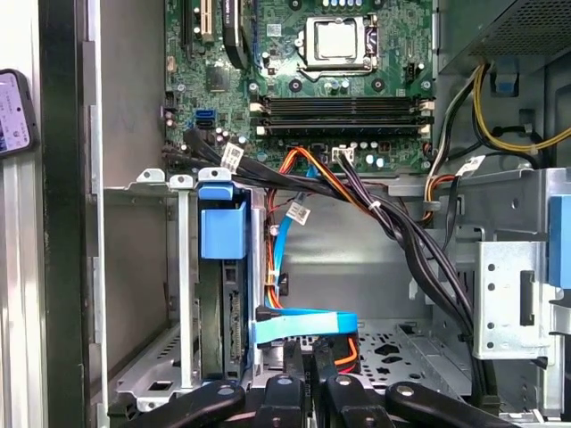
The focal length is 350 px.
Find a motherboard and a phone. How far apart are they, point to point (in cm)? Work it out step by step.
Motherboard: at (326, 76), depth ≈ 32.1 cm
Phone: at (19, 127), depth ≈ 33.3 cm
Gap in the image plane ≈ 29.4 cm
Depth gap = 33.3 − 32.1 = 1.2 cm
Total distance = √(gap in the image plane² + depth gap²) = √(29.4² + 1.2²) = 29.4 cm
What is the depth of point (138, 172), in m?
0.266
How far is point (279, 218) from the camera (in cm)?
29.6
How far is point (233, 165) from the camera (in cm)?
25.8
